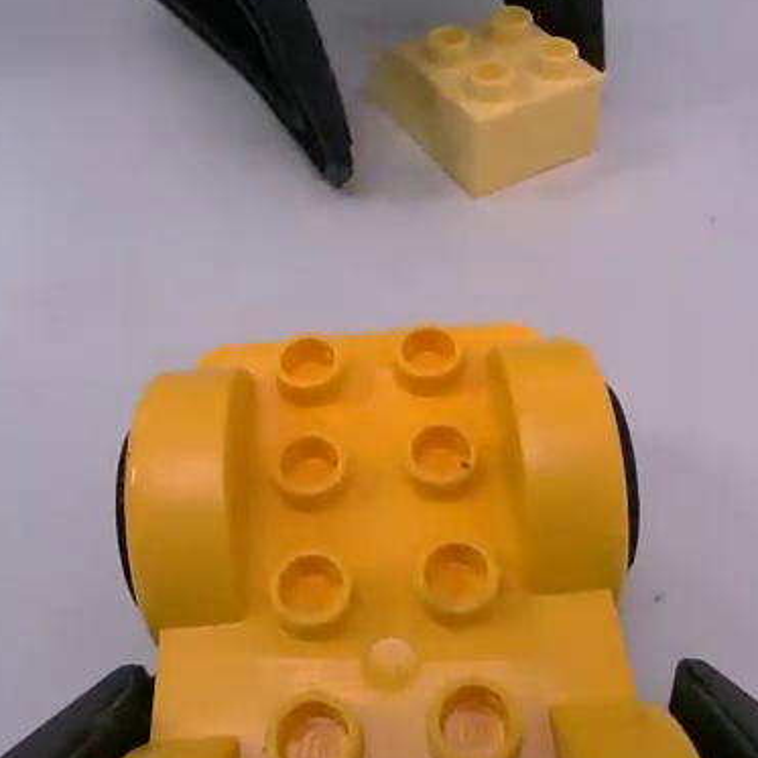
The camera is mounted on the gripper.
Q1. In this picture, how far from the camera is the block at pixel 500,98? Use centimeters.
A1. 16.0 cm

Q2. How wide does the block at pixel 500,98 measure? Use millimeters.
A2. 40 mm

